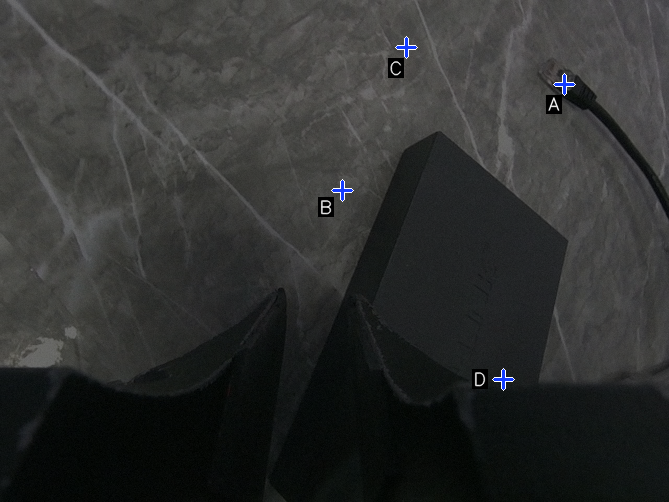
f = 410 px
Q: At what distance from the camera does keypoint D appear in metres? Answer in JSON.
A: {"estimate_m": 0.182}
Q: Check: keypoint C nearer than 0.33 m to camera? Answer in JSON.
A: {"estimate": true}
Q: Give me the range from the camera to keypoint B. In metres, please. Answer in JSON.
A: {"estimate_m": 0.184}
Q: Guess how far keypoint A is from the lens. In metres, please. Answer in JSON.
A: {"estimate_m": 0.277}
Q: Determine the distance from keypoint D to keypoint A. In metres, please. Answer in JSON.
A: {"estimate_m": 0.214}
